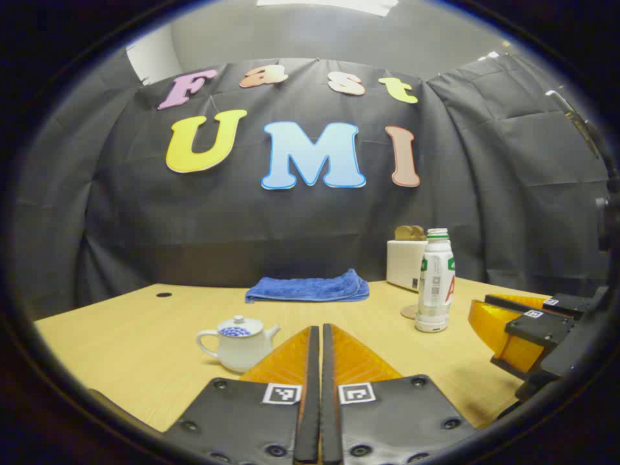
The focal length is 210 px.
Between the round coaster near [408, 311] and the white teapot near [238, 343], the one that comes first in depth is the white teapot.
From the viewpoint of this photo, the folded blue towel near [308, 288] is 606 mm away.
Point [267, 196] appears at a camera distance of 720 mm.
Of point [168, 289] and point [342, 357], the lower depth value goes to point [342, 357].
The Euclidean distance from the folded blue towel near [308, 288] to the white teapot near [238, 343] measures 406 mm.
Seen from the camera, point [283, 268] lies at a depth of 722 mm.
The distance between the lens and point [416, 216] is 758 mm.
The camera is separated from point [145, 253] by 681 mm.
